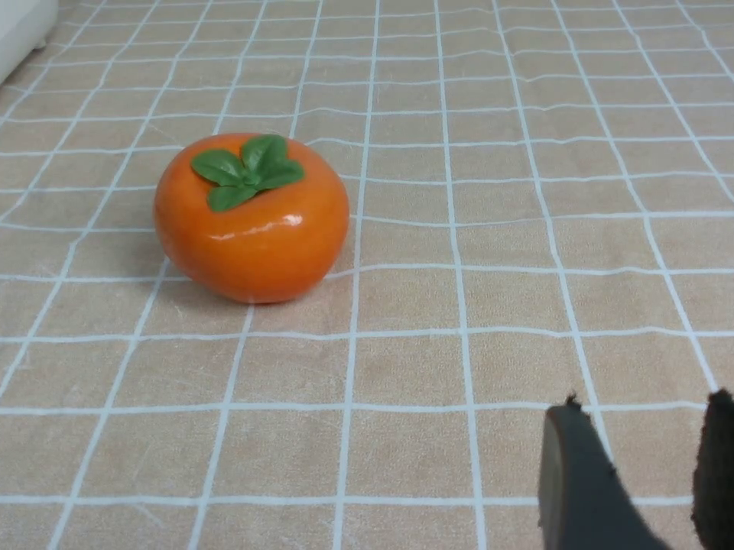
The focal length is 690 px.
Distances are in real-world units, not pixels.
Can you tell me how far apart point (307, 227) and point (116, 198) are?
15.7 cm

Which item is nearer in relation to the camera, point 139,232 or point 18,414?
point 18,414

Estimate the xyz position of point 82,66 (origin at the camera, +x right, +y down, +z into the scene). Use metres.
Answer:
(-0.216, -0.159, 0.536)

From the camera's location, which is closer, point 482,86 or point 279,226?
point 279,226

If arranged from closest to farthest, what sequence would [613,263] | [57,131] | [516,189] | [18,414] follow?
[18,414], [613,263], [516,189], [57,131]

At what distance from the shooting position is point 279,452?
0.855 feet

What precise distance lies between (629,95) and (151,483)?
0.376 m

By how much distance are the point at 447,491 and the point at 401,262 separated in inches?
4.93

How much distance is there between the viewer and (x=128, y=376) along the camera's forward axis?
0.294 metres

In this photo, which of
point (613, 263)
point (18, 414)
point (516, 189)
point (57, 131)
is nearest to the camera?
point (18, 414)

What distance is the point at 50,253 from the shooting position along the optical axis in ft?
1.178

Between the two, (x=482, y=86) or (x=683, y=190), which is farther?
(x=482, y=86)

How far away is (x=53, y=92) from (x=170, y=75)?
0.082 m

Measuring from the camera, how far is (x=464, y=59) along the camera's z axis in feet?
1.654

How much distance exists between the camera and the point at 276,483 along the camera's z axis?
250mm

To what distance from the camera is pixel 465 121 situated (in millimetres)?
440

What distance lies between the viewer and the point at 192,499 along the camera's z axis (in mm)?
248

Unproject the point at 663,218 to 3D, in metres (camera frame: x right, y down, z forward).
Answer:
(0.152, -0.029, 0.356)

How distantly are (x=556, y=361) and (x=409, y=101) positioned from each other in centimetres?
23.7

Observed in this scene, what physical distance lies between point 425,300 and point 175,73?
30.4 centimetres

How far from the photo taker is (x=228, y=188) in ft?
0.975

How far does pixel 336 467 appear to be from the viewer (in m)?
0.254

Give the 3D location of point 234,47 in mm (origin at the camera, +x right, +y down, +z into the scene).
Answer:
(-103, -177, 544)
